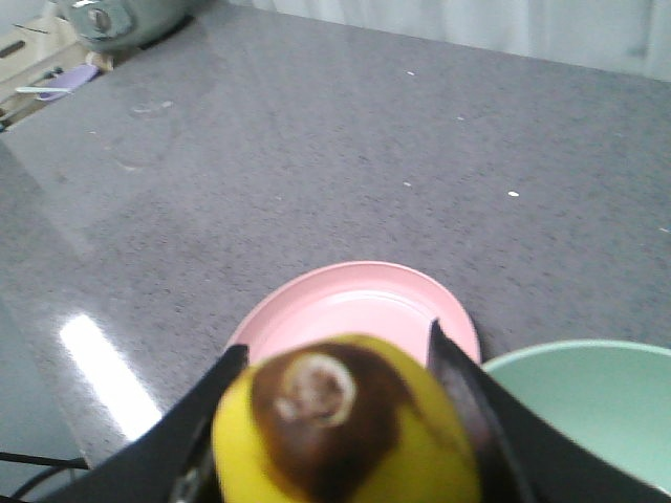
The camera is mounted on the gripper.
Which of the surface at (412, 235) or the surface at (261, 179) is the shorter distance from the camera?
(a) the surface at (261, 179) (b) the surface at (412, 235)
-> b
between the surface at (464, 281) and the surface at (360, 420) which is further from camera
(a) the surface at (360, 420) (b) the surface at (464, 281)
-> b
Please tell me whether the surface at (169, 262) or the surface at (219, 167) is farther from the camera.
(a) the surface at (169, 262) (b) the surface at (219, 167)
-> b
From where this photo was taken, how far away is the surface at (206, 268)?
(a) 0.535 m (b) 1.097 m
-> a
Between the surface at (360, 420) and the surface at (206, 268), how far is it?
(a) 0.481 m (b) 0.101 m (c) 1.051 m (d) 0.220 m
-> a
